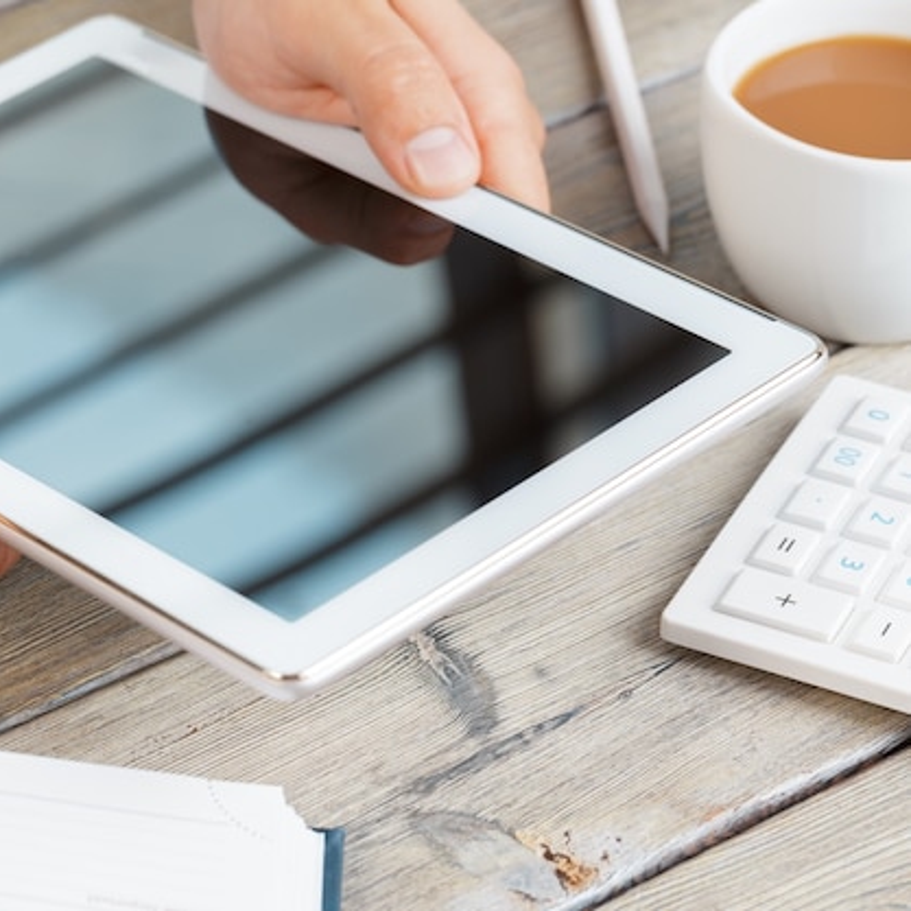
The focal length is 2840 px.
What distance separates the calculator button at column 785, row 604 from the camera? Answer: about 622mm
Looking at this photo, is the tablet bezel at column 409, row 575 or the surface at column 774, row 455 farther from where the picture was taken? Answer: the surface at column 774, row 455
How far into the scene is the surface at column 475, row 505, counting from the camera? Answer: about 597mm
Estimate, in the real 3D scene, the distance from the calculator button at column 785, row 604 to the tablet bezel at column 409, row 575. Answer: about 94mm
